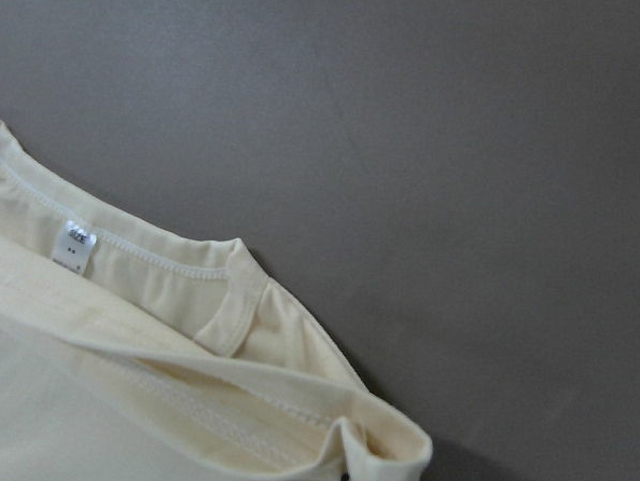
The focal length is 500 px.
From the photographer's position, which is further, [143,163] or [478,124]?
[143,163]

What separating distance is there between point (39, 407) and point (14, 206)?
9.7 cm

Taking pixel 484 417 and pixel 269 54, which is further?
pixel 269 54

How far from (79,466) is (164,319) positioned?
7.6cm

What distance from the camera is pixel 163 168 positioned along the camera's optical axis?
0.226 m

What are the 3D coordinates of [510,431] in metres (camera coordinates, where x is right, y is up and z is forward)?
(0.068, -0.069, 0.178)

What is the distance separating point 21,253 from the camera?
236mm

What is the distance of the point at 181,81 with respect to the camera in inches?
8.93

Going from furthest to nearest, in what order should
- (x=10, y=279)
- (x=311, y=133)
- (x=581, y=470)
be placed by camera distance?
(x=10, y=279)
(x=311, y=133)
(x=581, y=470)

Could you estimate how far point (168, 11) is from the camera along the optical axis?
0.231m

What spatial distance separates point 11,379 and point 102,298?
67 millimetres

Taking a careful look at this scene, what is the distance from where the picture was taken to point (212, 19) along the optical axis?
0.224 meters

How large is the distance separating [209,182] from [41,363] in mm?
116

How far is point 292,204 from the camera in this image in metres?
0.208

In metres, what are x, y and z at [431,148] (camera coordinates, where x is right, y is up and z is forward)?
(0.043, 0.036, 0.193)

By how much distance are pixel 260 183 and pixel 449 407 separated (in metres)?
0.116

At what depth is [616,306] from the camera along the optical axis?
0.171 meters

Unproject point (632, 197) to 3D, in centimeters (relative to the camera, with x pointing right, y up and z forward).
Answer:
(10.9, 1.5, 17.2)

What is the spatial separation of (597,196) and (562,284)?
3.3 cm

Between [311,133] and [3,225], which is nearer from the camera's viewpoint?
[311,133]

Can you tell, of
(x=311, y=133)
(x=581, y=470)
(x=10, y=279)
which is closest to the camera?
(x=581, y=470)

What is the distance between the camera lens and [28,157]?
9.68 inches

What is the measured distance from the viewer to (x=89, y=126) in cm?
24.0
